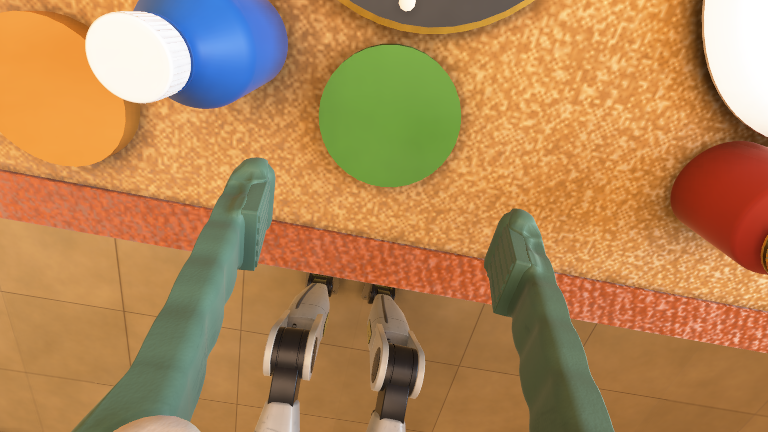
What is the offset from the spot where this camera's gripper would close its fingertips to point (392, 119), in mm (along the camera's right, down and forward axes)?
(5, -67, 97)

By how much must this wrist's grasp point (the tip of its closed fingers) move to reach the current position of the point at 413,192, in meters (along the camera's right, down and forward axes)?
(0.023, -0.019, 0.135)

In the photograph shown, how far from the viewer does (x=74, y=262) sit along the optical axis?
1.29m

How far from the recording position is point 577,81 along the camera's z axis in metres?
0.27

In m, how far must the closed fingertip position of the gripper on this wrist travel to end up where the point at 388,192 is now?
0.14

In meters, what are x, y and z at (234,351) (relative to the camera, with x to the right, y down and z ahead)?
(-0.546, 0.495, 1.454)

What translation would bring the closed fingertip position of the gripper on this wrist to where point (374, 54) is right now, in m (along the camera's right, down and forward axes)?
(-0.007, -0.104, 0.078)

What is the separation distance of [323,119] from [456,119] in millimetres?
91

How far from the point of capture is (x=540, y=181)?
1.003 feet

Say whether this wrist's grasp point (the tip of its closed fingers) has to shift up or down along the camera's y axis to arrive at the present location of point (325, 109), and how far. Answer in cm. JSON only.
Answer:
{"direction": "up", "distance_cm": 7.3}

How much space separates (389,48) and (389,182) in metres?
0.09

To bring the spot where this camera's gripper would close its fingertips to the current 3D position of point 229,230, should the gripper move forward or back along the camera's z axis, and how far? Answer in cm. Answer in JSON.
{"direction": "back", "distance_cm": 5.2}

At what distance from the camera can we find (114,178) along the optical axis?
1.019 feet

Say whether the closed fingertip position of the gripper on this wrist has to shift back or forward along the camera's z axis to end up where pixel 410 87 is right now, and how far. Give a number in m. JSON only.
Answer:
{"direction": "forward", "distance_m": 0.087}

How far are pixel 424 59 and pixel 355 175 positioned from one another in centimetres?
9.3

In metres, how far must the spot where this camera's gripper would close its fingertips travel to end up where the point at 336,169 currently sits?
0.14

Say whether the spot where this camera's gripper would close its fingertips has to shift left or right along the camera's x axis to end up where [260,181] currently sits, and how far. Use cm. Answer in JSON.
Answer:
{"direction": "left", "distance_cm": 4.8}

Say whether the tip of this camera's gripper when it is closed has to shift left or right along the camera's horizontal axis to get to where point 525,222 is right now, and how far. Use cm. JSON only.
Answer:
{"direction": "right", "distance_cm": 5.8}

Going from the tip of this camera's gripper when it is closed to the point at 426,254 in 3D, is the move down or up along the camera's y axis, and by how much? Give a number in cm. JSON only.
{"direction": "down", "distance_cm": 3.1}

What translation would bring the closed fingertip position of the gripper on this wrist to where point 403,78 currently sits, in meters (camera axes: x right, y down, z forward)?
(0.012, -0.091, 0.085)
